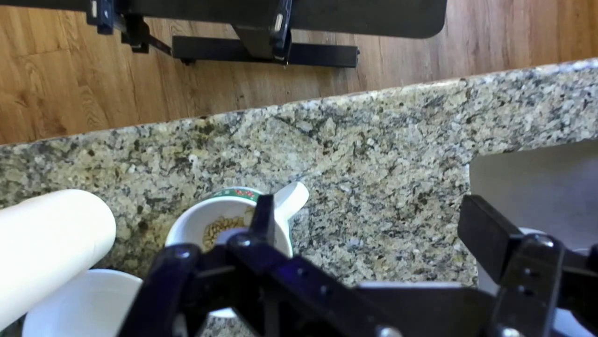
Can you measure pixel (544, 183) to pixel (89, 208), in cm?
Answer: 54.8 centimetres.
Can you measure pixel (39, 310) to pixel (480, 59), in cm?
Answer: 159.2 centimetres.
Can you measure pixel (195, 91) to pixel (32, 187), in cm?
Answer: 102.0 centimetres.
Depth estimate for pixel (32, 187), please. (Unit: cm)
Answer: 40.0 centimetres.
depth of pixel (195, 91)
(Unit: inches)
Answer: 53.5 inches.
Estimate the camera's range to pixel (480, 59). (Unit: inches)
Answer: 56.2 inches.
